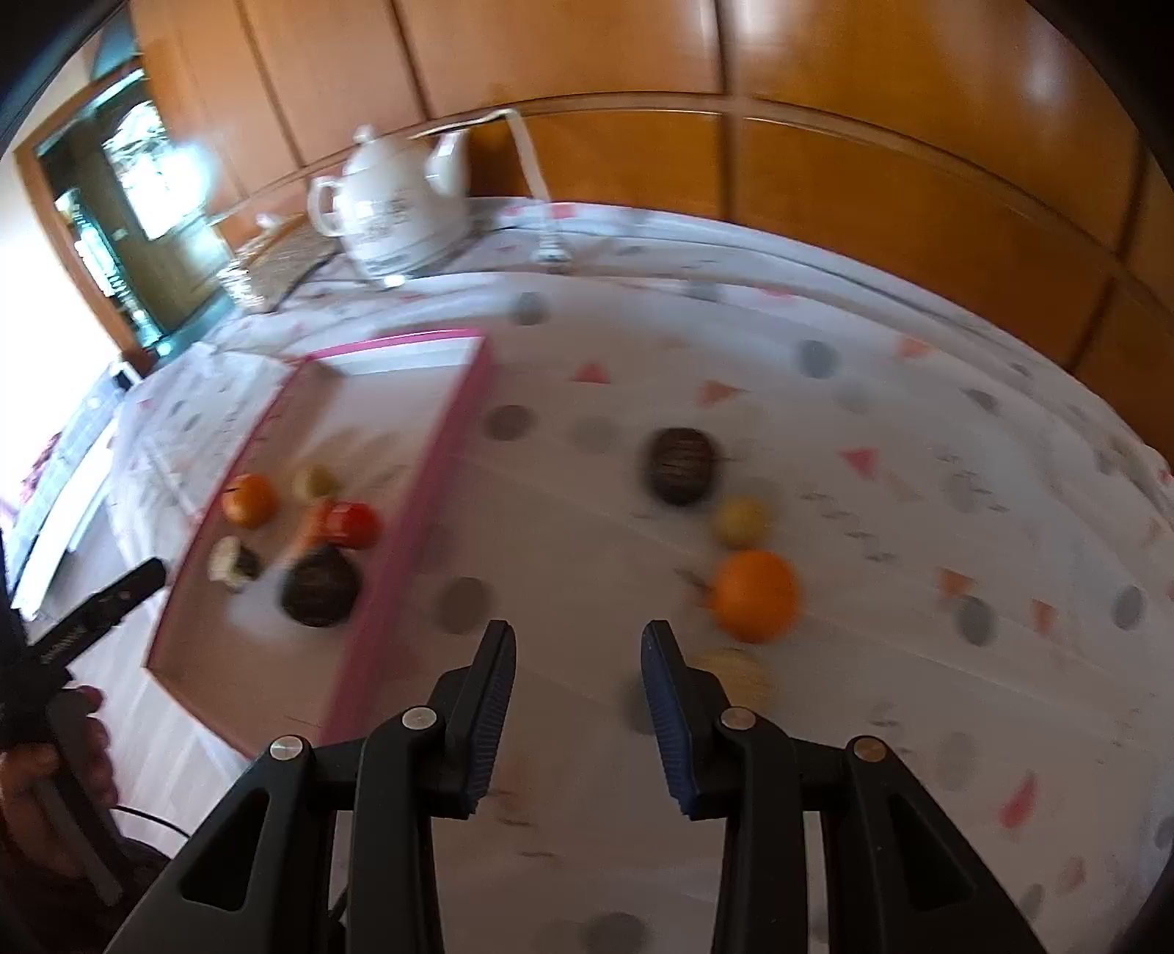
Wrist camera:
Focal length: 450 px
1. Can I get the width of the dark fruit located at (682, 459) (centimetres)? A rough figure will do.
4
2. Which is at a greater distance from the camera, the pink-rimmed tray or the red tomato located at (352, 525)?
pink-rimmed tray
3. The red tomato located at (352, 525) to the pink-rimmed tray located at (381, 412), how far (centimetres)? A rough figure will do.
12
4. distance camera the dark fruit located at (682, 459)
(Unit: centimetres) A rough figure will do.
22
